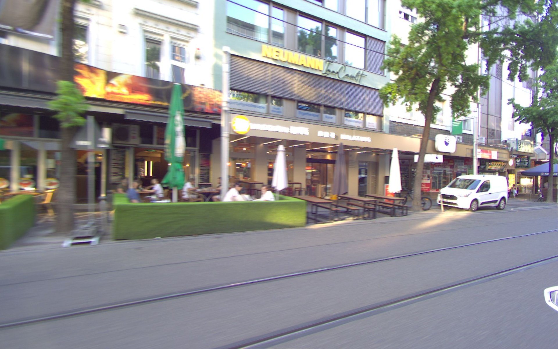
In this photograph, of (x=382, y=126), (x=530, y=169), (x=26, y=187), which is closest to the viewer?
(x=26, y=187)

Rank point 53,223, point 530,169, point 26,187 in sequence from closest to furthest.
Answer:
1. point 53,223
2. point 26,187
3. point 530,169

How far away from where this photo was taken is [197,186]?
12.2 m

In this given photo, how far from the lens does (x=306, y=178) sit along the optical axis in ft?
62.5

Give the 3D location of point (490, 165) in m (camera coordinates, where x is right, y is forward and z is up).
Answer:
(18.60, 25.46, 0.94)

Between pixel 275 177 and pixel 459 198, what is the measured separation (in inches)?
417

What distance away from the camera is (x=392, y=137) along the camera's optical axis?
15633 millimetres

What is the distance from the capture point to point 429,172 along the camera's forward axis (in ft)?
70.8

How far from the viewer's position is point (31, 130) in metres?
10.2

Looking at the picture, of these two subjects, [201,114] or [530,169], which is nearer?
[201,114]

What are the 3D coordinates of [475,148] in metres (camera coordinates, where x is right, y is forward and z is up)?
(13.47, 19.80, 1.89)

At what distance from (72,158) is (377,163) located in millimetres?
16287

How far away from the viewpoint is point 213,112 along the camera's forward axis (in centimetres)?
1091

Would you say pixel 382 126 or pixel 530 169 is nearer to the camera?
pixel 382 126

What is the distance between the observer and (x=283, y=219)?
29.6ft

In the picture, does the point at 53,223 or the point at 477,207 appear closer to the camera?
the point at 53,223

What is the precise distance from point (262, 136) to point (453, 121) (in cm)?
1639

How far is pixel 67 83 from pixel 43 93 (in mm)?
2939

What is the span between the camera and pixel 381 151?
61.3 feet

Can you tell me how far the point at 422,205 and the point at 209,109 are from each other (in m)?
11.4

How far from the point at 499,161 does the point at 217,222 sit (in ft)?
91.6

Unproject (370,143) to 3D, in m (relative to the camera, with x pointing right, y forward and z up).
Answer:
(4.66, 14.86, 1.66)

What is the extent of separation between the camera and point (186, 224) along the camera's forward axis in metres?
7.51
